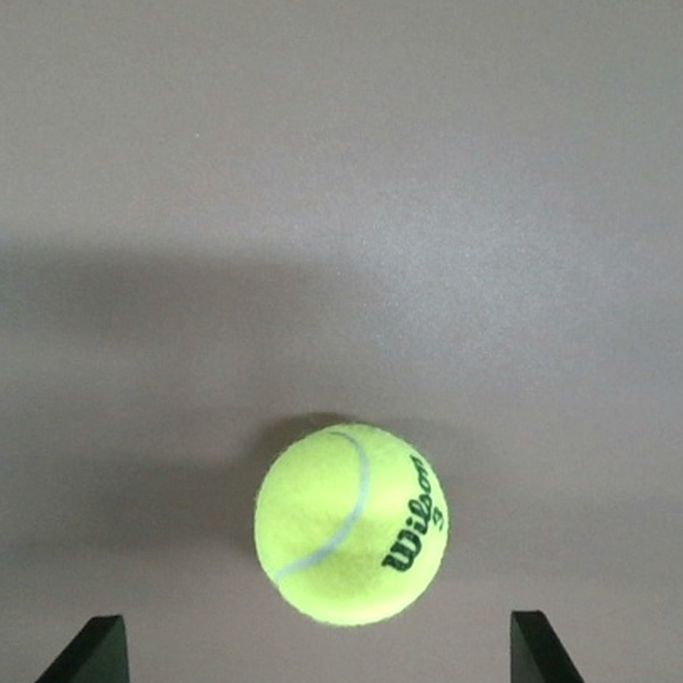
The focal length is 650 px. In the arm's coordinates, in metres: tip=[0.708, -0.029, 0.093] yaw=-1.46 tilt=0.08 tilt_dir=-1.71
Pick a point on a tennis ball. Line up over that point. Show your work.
Tennis ball: at (352, 510)
Going straight down, the gripper lands at: (316, 558)
Error right in the image ≈ 0.011 m
Error up in the image ≈ 0.015 m
Image right, in the arm's axes = (cos(yaw), sin(yaw)) = (cos(-1.46), sin(-1.46)) = (0.111, -0.994)
Image up, in the arm's axes = (-sin(yaw), cos(yaw)) = (0.994, 0.111)
Move = error right × image right + error up × image up = 0.011 × (0.111, -0.994) + 0.015 × (0.994, 0.111) = (0.016, -0.009) m
Target = tip + move = (0.708, -0.029) + (0.016, -0.009) = (0.724, -0.038) m
Length of the move = √(0.016² + (-0.009)²) = 0.018 m
Lined up to begin with (within 0.02 m)? 0.018 < 0.02, so yes
